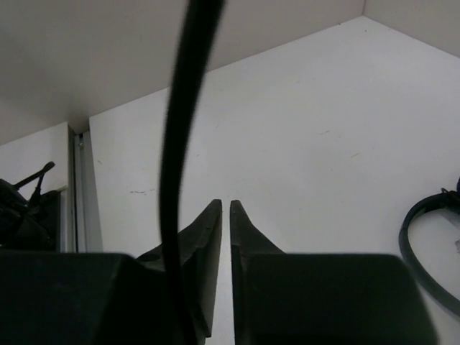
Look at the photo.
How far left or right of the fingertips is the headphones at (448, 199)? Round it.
25 cm to the right
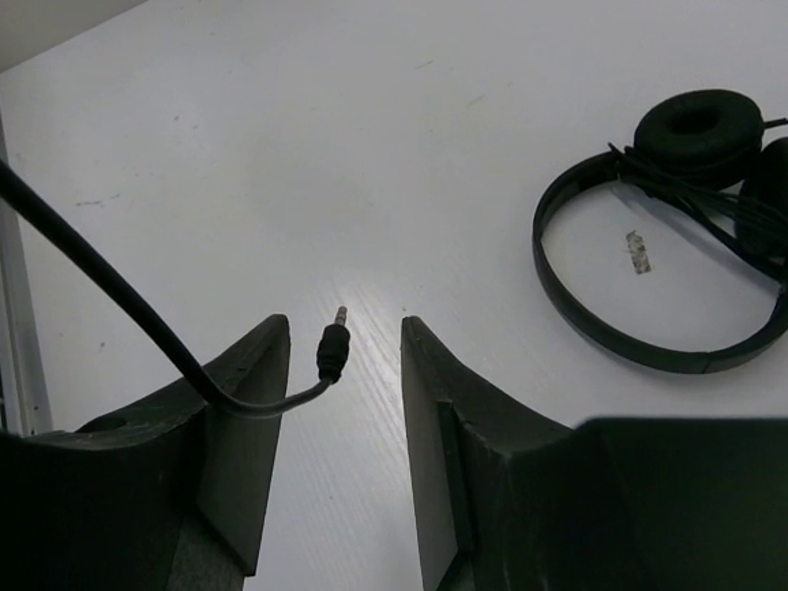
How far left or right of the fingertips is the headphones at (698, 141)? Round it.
20 cm to the right
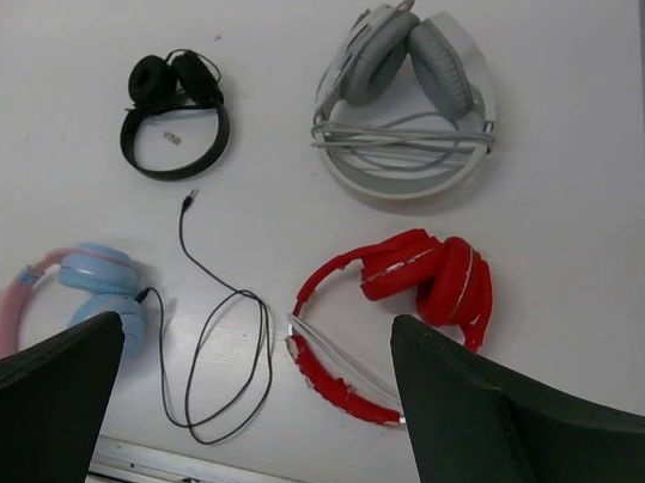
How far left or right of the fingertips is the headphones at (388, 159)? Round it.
14 cm to the right
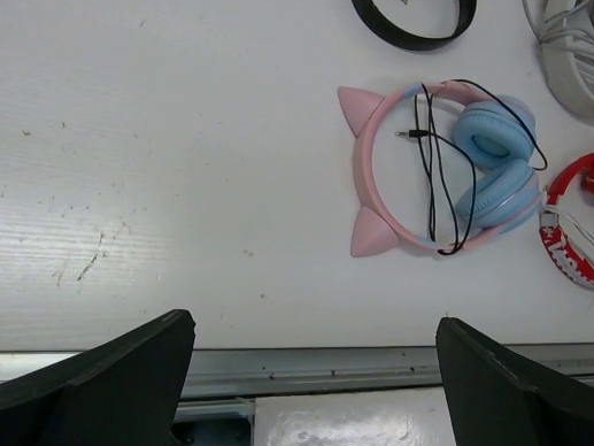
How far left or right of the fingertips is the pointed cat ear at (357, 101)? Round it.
3 cm to the right
